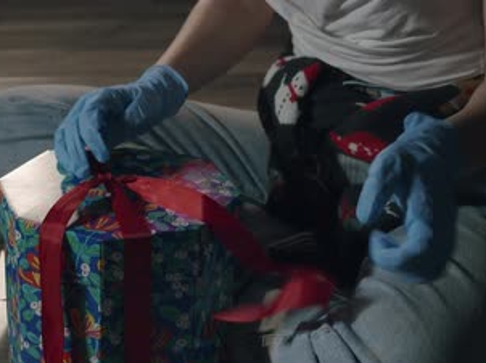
Query: Calculate the distance from the wrapped gift box near 103,285 to the blue latex glove near 417,195.
Result: 0.9 ft
Query: Please tell me the depth of the wrapped gift box as seen from the camera.
Result: 5.1 ft
